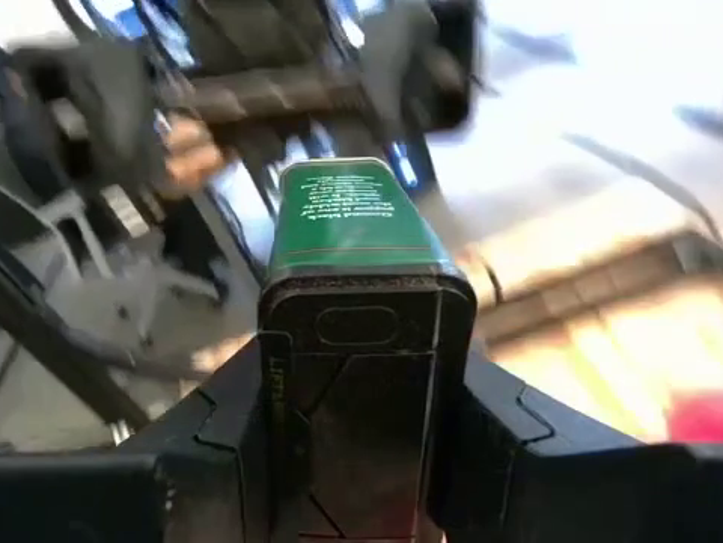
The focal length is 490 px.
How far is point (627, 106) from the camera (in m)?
2.402
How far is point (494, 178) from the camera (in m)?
2.378
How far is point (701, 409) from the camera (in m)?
0.447
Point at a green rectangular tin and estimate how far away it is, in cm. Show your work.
Pixel: (368, 303)
Edges: (264, 349), (466, 349)
Size in pixels = 466 - 264 = 202 px
Real size ~ 3.1 cm
Distance = focal length * real size / size in pixels = 490 * 3.1 / 202 = 7.5 cm
